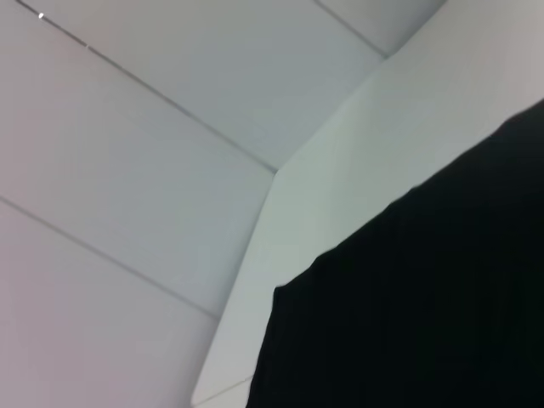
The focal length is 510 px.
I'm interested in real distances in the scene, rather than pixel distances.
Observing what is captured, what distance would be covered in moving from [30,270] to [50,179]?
18.0 centimetres

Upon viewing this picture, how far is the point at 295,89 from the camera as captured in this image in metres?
1.053

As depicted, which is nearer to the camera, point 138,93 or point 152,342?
point 152,342

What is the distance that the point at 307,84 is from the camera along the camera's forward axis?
1037mm

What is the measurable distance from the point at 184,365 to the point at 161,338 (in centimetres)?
6.6

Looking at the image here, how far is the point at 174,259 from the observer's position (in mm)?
1036

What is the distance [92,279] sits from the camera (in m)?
0.935

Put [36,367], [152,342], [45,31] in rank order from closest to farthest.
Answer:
[36,367] < [152,342] < [45,31]

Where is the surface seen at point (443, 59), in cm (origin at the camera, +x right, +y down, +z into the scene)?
(23.5, -20.7, 73.6)

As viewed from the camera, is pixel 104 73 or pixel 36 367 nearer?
pixel 36 367

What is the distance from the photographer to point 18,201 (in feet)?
3.030

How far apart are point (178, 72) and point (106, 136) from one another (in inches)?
7.84

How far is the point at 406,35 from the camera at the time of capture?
2.996 ft

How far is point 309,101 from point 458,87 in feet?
1.495

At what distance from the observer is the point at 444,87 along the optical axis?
26.86 inches

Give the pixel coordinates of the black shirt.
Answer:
[425, 297]

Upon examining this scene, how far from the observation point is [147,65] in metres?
1.092

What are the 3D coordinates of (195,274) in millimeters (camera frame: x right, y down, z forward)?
(-166, 139, 1048)
